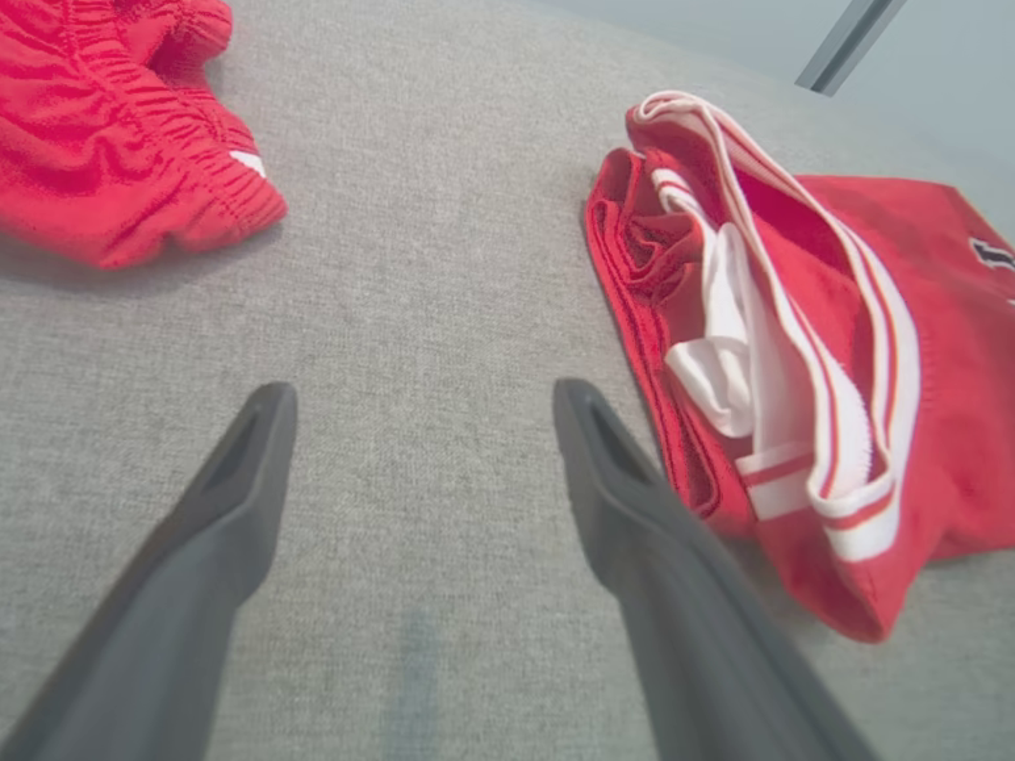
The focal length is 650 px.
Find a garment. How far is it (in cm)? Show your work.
Pixel: (910, 377)
Edge pixels: (693, 95), (959, 553)
Size in pixels = sqrt((959 - 693)**2 + (553 - 95)**2) = 530 px
True size ~ 16.4 cm
Depth = focal length * true size / size in pixels = 650 * 16.4 / 530 = 20.1 cm
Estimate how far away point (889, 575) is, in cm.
15.3
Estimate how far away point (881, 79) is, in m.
0.801
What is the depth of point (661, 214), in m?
0.225
